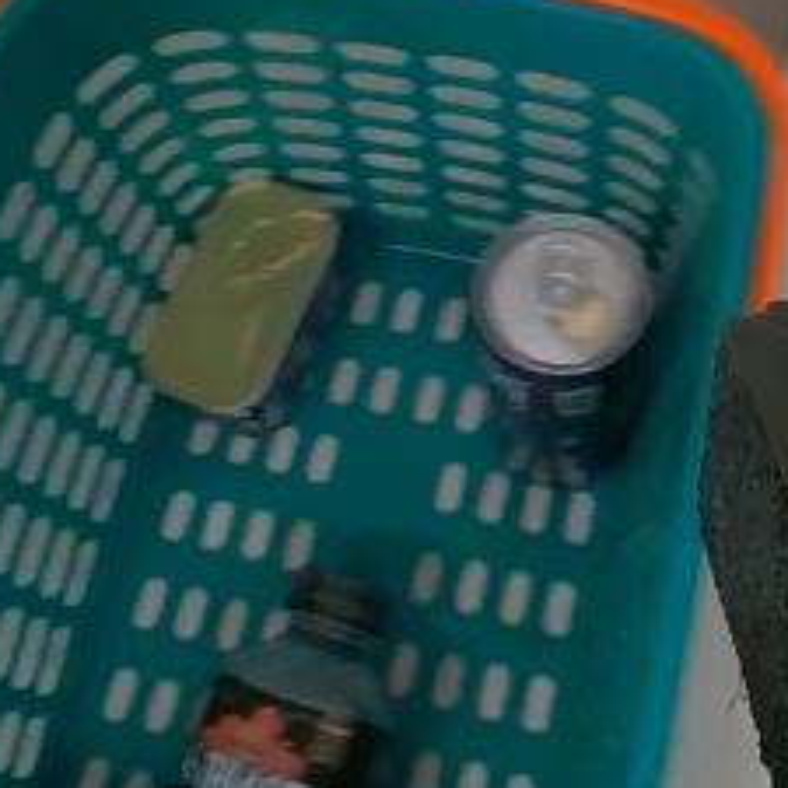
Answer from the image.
After spinning the image half a turn, is the tin @ [243, 295] on the right-hand side?
yes
Hooking the tin @ [243, 295] and towing it leftward across the picture would take it which way, toward the centre or away from the centre?
away from the centre
